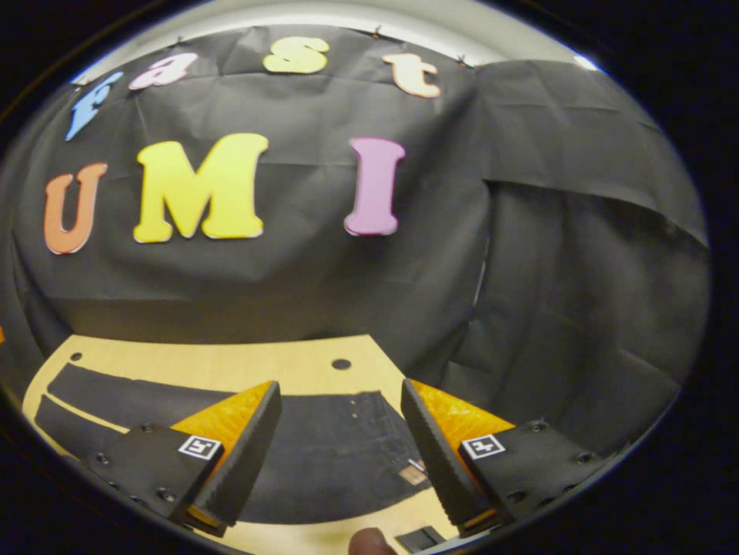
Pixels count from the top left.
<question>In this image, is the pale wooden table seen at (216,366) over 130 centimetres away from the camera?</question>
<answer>nope</answer>
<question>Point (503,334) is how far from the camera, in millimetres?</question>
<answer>779 millimetres</answer>
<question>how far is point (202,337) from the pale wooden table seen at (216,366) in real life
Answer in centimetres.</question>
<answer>12.5 centimetres</answer>
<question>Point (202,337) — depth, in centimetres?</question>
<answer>56.7 centimetres</answer>
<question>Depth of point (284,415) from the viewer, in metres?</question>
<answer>0.395 metres</answer>
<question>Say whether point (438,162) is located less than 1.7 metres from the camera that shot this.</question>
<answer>yep</answer>
